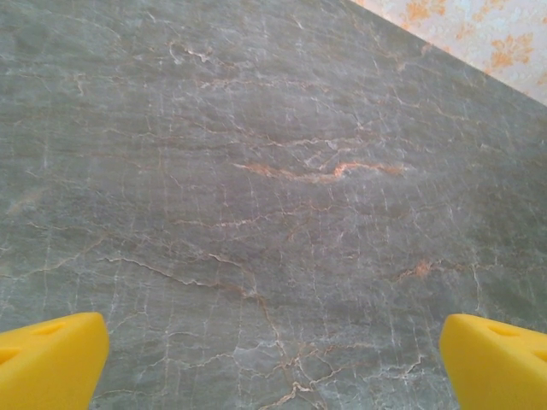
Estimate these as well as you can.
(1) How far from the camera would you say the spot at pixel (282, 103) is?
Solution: Close to 32.0 centimetres.
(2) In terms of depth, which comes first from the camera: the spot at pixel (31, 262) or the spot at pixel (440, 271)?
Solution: Closer: the spot at pixel (31, 262)
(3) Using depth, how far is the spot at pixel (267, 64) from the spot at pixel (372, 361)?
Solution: 28.1 centimetres or so.
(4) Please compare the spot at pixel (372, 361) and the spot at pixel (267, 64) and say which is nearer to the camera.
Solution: The spot at pixel (372, 361) is closer to the camera.
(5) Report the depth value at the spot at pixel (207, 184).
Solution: It's roughly 25.7 centimetres from the lens.
